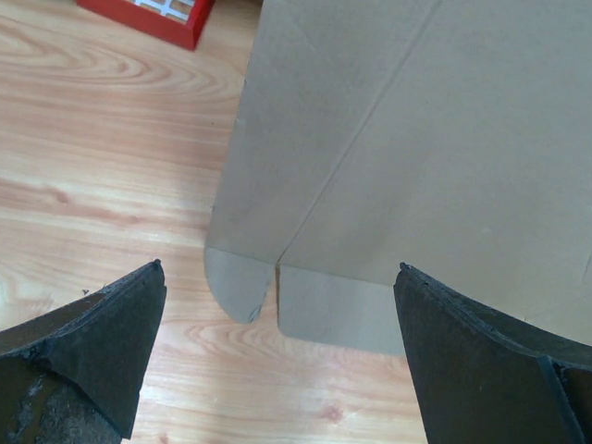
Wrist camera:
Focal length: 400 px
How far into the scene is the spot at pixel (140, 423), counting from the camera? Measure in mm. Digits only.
289

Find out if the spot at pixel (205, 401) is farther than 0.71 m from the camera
nope

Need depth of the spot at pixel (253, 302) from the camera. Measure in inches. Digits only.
12.6

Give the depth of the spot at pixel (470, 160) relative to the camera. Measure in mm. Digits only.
200

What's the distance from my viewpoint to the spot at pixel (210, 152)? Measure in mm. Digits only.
326

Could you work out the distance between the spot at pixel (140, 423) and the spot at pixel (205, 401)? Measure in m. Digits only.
0.049

